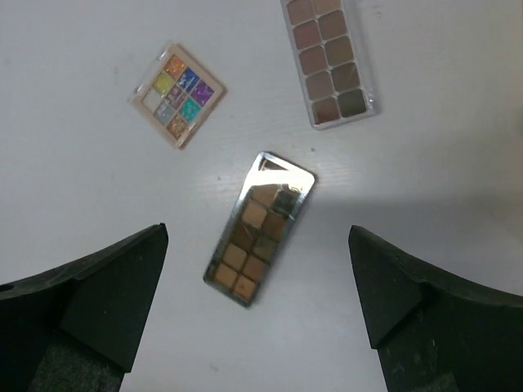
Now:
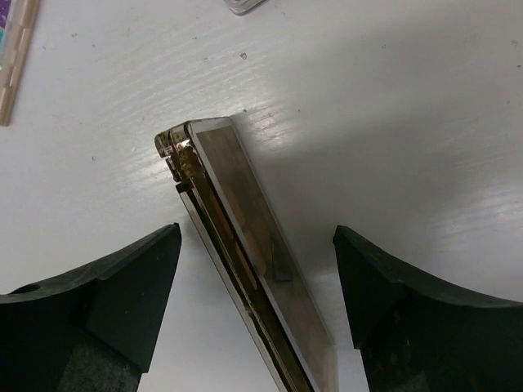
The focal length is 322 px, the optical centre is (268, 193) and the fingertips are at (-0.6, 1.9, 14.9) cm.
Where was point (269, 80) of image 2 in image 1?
[334, 163]
